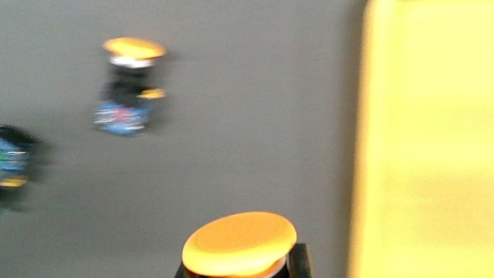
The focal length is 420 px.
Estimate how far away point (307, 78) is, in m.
0.366
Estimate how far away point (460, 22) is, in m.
0.358
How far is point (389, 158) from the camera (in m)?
0.389
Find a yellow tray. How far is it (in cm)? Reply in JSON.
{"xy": [479, 213], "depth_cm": 41.3}
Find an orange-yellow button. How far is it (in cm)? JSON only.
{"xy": [238, 245], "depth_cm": 14.0}
